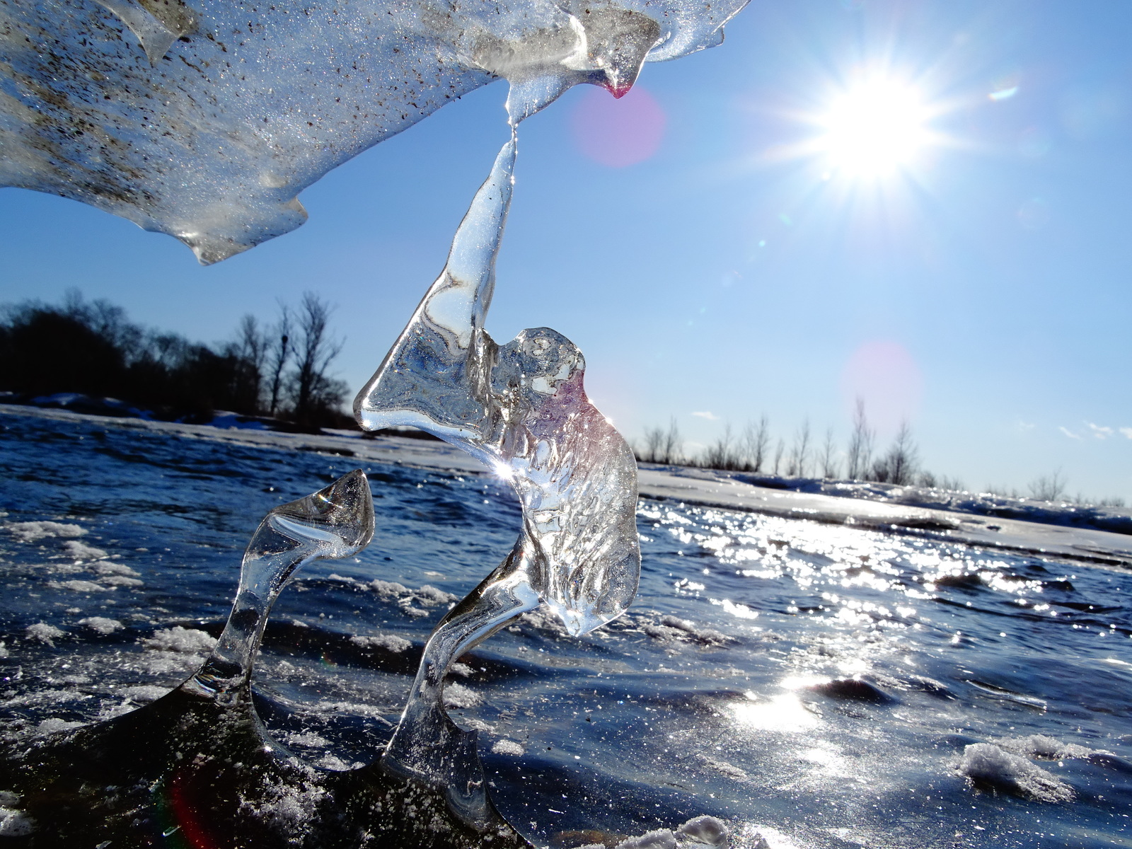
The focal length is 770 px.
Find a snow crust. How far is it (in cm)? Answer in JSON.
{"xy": [1012, 773], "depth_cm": 78.4}
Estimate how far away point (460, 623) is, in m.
0.606
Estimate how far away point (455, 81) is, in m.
0.735
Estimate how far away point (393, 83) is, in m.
0.733
